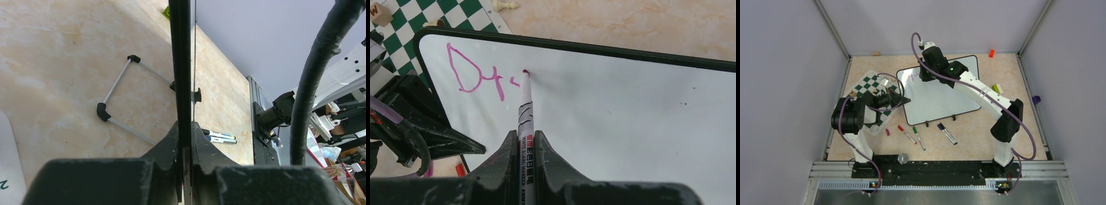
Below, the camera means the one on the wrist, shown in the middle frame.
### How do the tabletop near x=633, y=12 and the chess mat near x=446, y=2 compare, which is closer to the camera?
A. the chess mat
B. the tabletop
B.

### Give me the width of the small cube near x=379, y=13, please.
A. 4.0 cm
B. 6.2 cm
A.

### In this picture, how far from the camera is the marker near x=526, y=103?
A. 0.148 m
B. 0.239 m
A.

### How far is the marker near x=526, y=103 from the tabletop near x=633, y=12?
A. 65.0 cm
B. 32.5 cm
B.

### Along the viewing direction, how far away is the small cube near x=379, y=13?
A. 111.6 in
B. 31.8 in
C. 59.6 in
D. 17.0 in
D.

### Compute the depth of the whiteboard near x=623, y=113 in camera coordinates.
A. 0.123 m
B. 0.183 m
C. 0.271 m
B.

